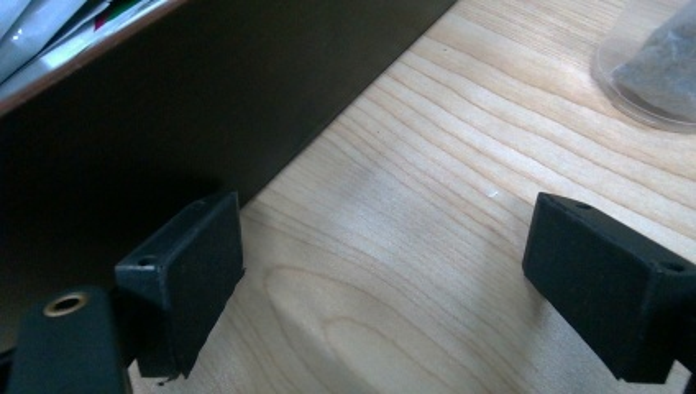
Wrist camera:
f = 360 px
How far from the camera would you say the surface at (271,271) is? Answer: about 10.1 cm
How far from the camera would you say the surface at (222,66) is? Answer: about 7.1 cm
How far from the camera would you say the surface at (462,302) is? Answer: about 9.6 cm
How far from the camera would you say the surface at (276,337) is? Answer: about 9.3 cm
How far from the camera would you say the surface at (524,327) is? Answer: about 9.3 cm
How far from the camera would you say the surface at (608,337) is? Answer: about 6.6 cm
